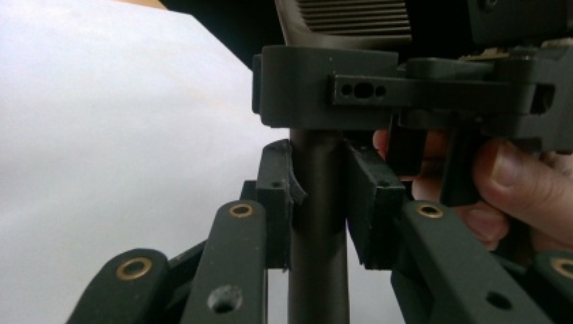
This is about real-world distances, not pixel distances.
1. What distance separates the spot at (170, 249) from the spot at (15, 131)?
The distance separating the spot at (170, 249) and the spot at (15, 131) is roughly 10.8 cm.
2. Kindly provide the distance between the spot at (158, 59) and the spot at (208, 53).
The Euclidean distance from the spot at (158, 59) to the spot at (208, 53) measures 8.1 cm.
3. I want to know how far the spot at (113, 89) is from the camera.
The distance from the camera to the spot at (113, 89) is 23.2 cm.
4. closest to cam between the spot at (15, 131) and the spot at (208, 53)?
Out of the spot at (15, 131) and the spot at (208, 53), closest to the camera is the spot at (15, 131).
